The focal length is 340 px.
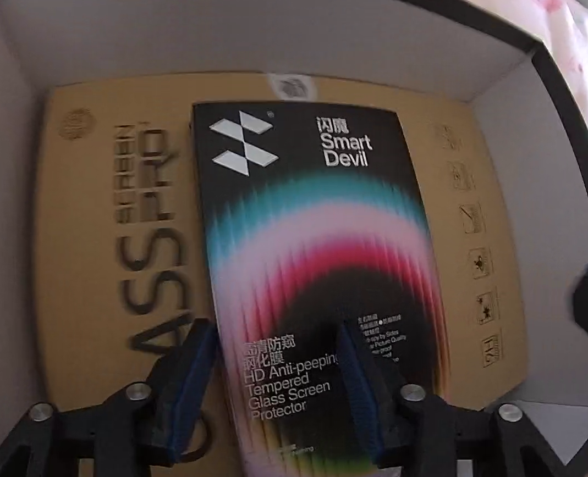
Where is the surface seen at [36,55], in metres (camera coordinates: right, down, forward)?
(-0.111, -0.082, 0.099)

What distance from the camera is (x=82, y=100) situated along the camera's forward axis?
131mm

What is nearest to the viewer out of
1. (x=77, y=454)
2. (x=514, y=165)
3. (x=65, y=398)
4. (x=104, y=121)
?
(x=77, y=454)

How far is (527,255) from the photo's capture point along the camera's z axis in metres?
0.194

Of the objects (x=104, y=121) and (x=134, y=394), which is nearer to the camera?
(x=134, y=394)

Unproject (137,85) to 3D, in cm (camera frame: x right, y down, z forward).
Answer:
(-7.6, -7.6, 14.1)

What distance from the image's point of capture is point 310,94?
17.4cm

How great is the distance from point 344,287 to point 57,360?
0.125 meters

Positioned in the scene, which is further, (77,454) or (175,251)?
(175,251)

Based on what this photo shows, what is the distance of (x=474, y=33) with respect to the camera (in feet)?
0.458

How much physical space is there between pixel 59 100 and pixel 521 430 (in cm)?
21.8

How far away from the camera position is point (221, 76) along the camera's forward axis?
0.512ft

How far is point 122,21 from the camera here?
10.2 cm

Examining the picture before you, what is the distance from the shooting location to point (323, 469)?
0.378 ft

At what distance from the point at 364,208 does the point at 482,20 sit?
0.403 feet

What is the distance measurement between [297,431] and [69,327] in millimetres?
102

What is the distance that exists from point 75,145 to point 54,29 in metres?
0.057

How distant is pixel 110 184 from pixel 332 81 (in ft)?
0.430

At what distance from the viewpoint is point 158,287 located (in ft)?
0.427

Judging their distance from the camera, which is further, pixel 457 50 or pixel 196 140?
pixel 457 50

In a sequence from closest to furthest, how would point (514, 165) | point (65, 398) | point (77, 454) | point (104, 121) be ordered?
point (77, 454) < point (65, 398) < point (104, 121) < point (514, 165)

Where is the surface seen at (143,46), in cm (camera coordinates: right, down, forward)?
(-6.5, -8.6, 12.2)

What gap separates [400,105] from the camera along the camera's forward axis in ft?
0.640
